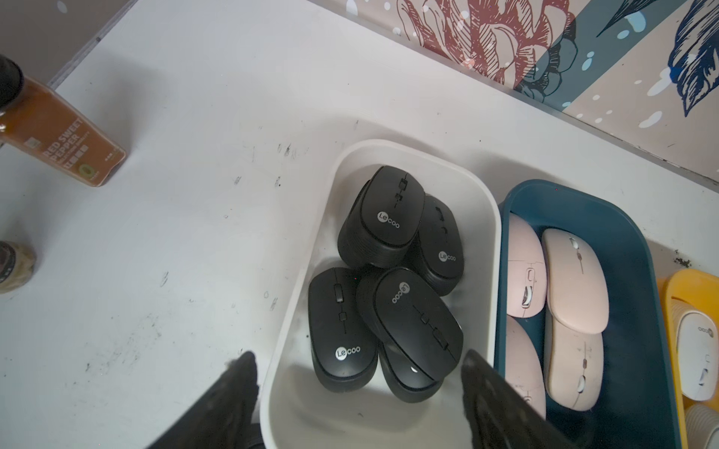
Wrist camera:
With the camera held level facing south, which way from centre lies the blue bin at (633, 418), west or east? west
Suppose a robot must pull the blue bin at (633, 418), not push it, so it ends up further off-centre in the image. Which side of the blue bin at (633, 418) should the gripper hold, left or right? right
